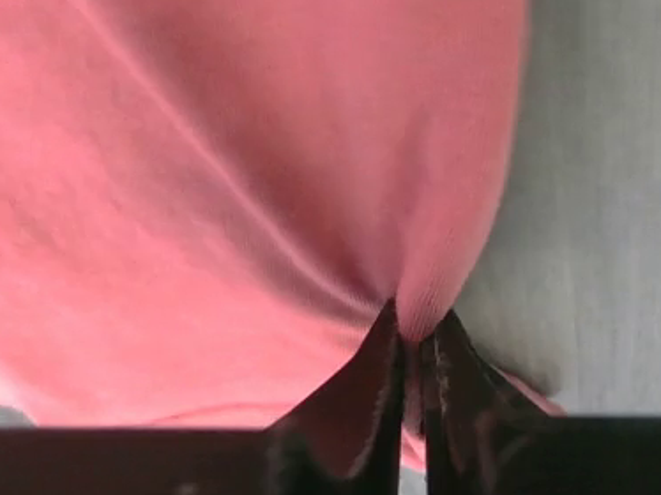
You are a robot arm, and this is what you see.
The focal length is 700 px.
How far to the left or right of where the gripper is pointing is the salmon t-shirt at (195, 43) in cm? Use signs: + is right.
=> -3.2
